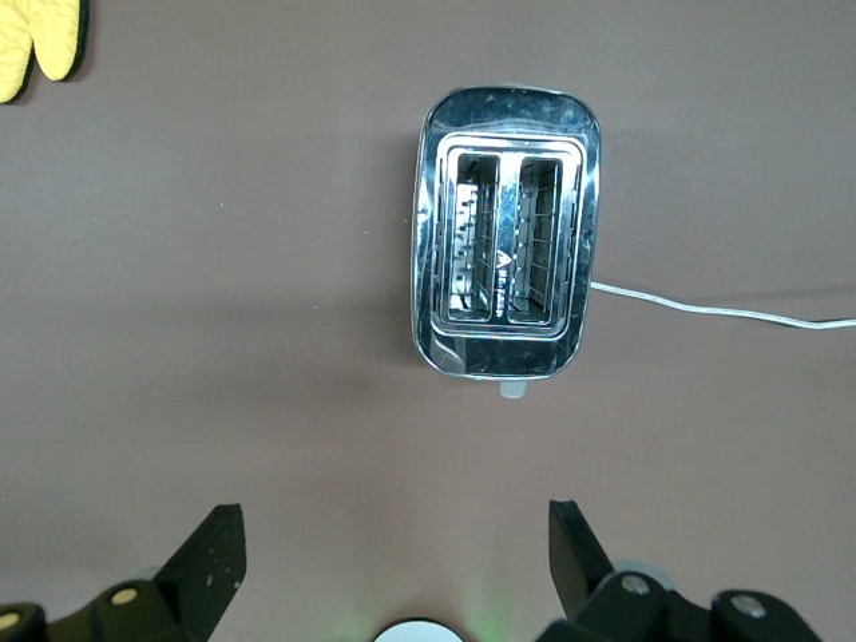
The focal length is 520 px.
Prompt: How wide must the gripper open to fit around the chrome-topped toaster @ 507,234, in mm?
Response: 157

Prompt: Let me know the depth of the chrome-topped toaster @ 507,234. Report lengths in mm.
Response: 439

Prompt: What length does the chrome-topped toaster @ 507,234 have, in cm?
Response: 24.5

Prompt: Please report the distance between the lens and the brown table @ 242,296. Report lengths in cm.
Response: 62.5

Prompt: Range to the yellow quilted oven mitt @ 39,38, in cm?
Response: 55.6

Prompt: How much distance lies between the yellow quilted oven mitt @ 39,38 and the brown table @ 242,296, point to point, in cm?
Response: 34.5

